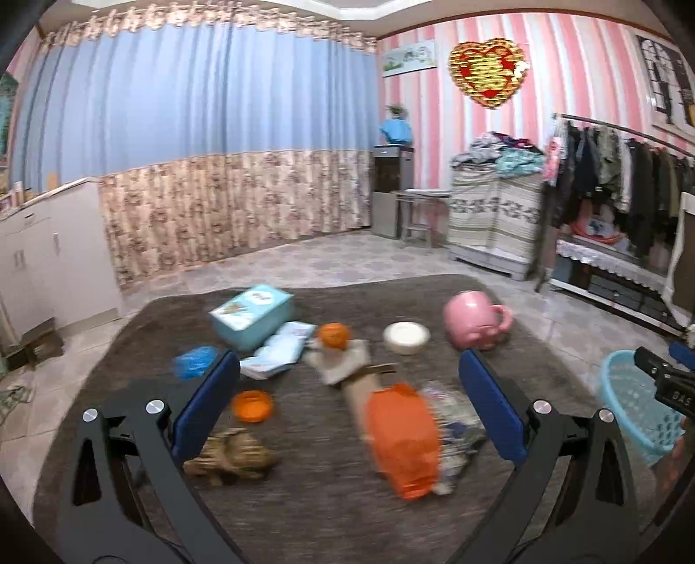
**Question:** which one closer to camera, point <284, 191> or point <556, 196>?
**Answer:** The closer one is point <556, 196>.

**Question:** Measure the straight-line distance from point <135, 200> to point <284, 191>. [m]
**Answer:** approx 1.44 m

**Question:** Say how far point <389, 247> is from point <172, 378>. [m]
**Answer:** About 2.43 m, straight-line.

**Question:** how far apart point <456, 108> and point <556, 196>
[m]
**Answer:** They're about 1.45 m apart.

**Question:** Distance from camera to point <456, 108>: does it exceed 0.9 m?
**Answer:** yes

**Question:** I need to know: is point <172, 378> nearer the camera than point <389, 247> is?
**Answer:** yes

